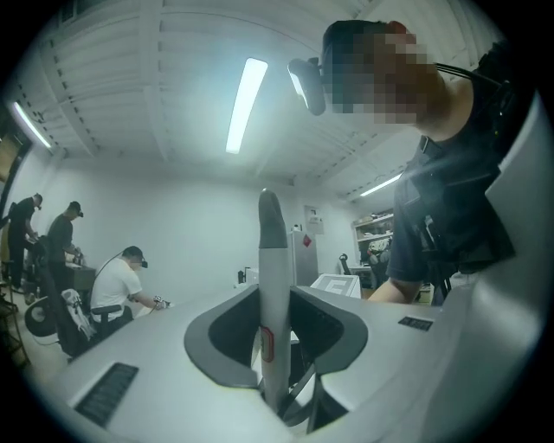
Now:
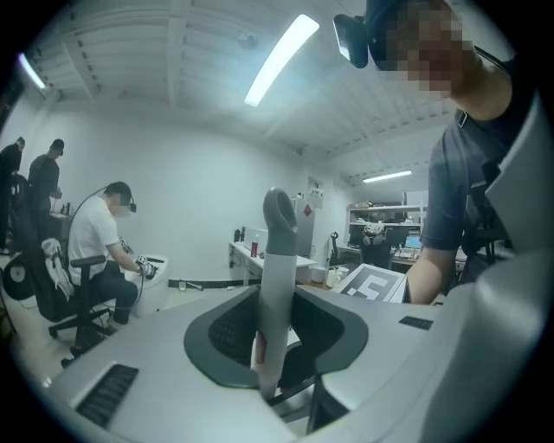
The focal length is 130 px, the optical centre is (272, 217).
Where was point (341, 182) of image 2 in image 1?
[339, 202]
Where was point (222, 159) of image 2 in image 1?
[217, 204]
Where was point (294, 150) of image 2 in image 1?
[285, 182]
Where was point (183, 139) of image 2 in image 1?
[179, 191]
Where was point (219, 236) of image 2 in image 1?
[223, 278]
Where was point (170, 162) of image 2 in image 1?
[169, 213]
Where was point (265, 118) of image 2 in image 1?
[251, 159]
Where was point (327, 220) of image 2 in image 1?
[332, 243]
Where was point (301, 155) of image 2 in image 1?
[293, 185]
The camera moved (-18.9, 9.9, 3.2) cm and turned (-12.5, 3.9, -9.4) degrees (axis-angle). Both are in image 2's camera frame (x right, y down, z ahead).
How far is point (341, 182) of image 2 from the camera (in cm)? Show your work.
Same point in image 1: (339, 202)
Lens distortion: too large to triangulate
Estimated depth ≈ 349.4 cm
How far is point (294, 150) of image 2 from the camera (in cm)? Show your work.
Same point in image 1: (285, 182)
Lens distortion: small
Without the rotation = (285, 182) rotated by (12.5, -3.9, 9.4) degrees = (285, 152)
Disparity in x = 285 - 294 = -9 px, too small to triangulate
Estimated depth ≈ 262.2 cm
